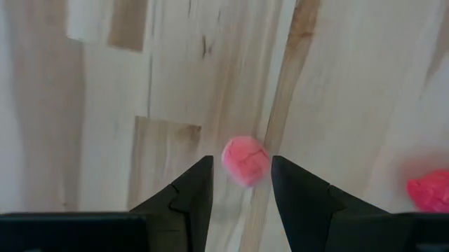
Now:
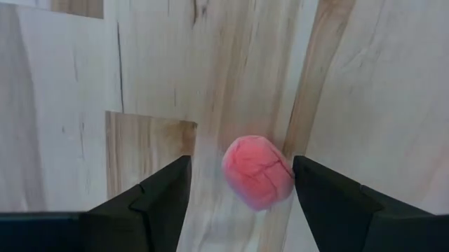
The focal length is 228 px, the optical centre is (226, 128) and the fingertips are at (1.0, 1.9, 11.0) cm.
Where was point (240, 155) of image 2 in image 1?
[234, 150]
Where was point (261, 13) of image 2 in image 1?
[248, 53]
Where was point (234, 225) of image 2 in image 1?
[227, 207]
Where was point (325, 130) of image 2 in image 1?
[293, 133]
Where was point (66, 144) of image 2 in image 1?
[103, 141]
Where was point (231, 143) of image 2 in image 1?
[228, 142]
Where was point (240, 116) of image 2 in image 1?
[233, 122]
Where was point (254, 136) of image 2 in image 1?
[243, 137]
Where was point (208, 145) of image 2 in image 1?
[209, 143]
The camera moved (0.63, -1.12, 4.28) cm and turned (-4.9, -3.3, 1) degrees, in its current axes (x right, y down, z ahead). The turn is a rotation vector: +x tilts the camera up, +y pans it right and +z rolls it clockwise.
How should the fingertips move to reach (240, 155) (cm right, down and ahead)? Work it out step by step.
In image 1: (234, 150)
Lens distortion: small
Corrected for the turn = (234, 150) rotated by (4.9, 3.3, -1) degrees = (247, 130)
Shift in y = 130 - 155 = -25 px
Pixels from centre = 130 - 128 = 2 px
Depth = (focal length * move down - pixels from centre * move ahead) / shift = (228 * (-1.12) - 2 * 4.28) / (-25) = (-255.36 - 8.56) / (-25) = -263.92 / (-25) = 10.6 cm
Right of the camera = (x - centre x) * depth / focal length = (240 - 226) * 10.6 / 228 = 0.7 cm
Down from the camera = (y - centre y) * depth / focal length = (155 - 128) * 10.6 / 228 = 1.3 cm
From the fingertips = (right, down, depth) - fingertips = (0.7, 1.3, 10.6) - (1.0, 1.9, 11.0) = (-0.3, -0.6, -0.4) cm
Between the fingers? yes
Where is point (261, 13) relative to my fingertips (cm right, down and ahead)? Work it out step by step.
In image 1: (248, 53)
Lens distortion: small
Corrected for the turn = (248, 53) rotated by (4.9, 3.3, -1) degrees = (261, 30)
Shift in y = 30 - 13 = 17 px
Pixels from centre = 30 - 128 = -98 px
Depth = (focal length * move down - pixels from centre * move ahead) / shift = (228 * (-1.12) - (-98) * 4.28) / 17 = (-255.36 - (-419.44)) / 17 = 164.08 / 17 = 9.7 cm
Right of the camera = (x - centre x) * depth / focal length = (261 - 226) * 9.7 / 228 = 1.5 cm
Down from the camera = (y - centre y) * depth / focal length = (13 - 128) * 9.7 / 228 = -4.9 cm
From the fingertips = (right, down, depth) - fingertips = (1.5, -4.9, 9.7) - (1.0, 1.9, 11.0) = (0.5, -6.8, -1.3) cm
Between the fingers? no
